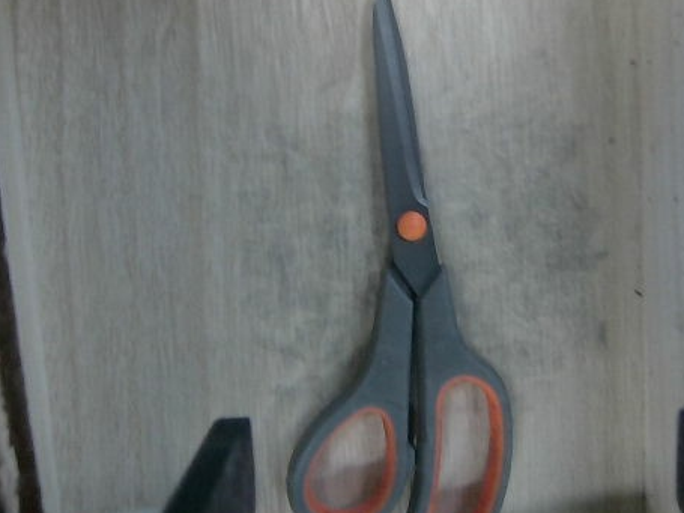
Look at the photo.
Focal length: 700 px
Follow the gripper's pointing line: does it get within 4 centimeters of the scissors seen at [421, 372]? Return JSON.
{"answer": true}
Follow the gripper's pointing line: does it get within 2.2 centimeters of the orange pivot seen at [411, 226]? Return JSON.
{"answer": false}
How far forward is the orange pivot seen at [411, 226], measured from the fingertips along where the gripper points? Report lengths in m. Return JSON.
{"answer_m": 0.079}
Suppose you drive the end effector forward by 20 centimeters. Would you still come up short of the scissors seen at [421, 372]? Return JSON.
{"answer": false}
